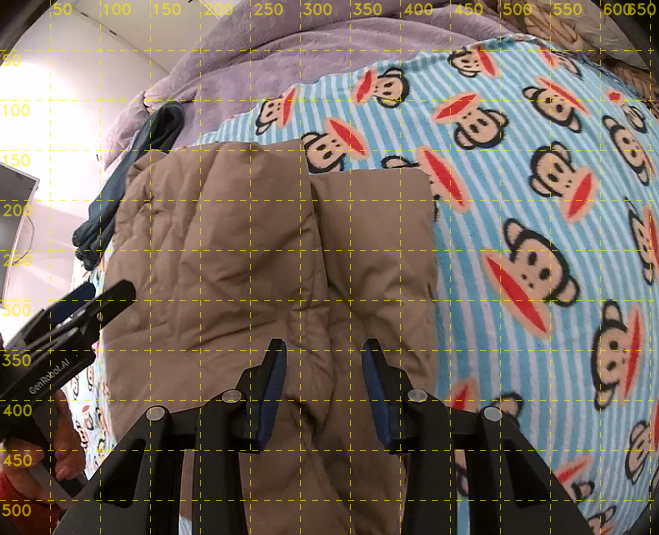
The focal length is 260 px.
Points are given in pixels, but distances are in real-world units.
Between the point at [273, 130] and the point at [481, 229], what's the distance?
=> about 10.5 in
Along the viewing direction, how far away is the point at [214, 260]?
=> about 4.8 in
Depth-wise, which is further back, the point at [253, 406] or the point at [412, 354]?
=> the point at [412, 354]
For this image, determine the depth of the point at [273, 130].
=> about 11.7 in
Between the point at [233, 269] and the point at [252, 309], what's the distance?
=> about 0.9 in
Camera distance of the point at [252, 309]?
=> about 5.1 in
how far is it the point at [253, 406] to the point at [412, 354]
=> about 2.8 in
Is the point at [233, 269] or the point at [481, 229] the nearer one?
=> the point at [233, 269]
